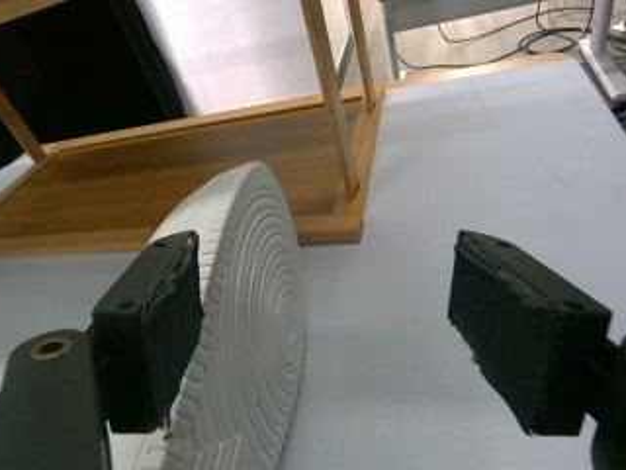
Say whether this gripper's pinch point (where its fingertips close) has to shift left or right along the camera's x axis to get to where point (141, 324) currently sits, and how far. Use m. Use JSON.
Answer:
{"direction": "left", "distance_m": 0.030}

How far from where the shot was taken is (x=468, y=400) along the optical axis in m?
0.198

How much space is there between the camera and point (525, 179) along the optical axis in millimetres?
299

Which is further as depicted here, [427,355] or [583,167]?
[583,167]

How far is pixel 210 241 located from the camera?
15.5 cm

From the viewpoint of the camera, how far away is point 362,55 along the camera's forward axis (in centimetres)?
38.3

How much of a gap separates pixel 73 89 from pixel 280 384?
1.757m

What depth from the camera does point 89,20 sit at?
4.649 feet

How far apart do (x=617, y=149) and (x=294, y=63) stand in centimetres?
174.8

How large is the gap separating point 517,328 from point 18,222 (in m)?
0.507

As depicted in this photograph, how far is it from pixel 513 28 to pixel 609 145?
7.162 ft

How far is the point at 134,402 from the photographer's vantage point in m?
0.069

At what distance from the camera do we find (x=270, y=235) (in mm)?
205

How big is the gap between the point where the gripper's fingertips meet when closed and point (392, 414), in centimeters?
12.3

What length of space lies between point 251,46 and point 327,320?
1.828 m

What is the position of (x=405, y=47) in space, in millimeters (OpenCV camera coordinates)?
(476, -964, 2215)

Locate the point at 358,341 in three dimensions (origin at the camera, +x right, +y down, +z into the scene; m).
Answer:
(0.025, 0.058, 0.235)

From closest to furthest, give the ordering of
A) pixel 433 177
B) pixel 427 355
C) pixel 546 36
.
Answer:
pixel 427 355 < pixel 433 177 < pixel 546 36

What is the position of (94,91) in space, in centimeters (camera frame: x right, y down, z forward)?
(-83.3, -54.9, 156.9)

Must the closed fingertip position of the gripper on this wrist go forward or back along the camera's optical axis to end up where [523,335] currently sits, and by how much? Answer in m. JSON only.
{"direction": "back", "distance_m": 0.037}

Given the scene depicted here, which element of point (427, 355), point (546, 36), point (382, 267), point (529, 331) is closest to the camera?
point (529, 331)

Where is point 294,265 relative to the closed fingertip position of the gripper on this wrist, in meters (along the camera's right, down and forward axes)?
(-0.013, 0.010, 0.123)

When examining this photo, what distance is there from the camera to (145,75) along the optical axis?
59.79 inches

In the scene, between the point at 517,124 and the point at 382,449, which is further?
the point at 517,124

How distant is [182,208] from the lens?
184 millimetres

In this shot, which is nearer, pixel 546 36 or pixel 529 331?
pixel 529 331

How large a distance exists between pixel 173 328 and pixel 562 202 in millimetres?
270
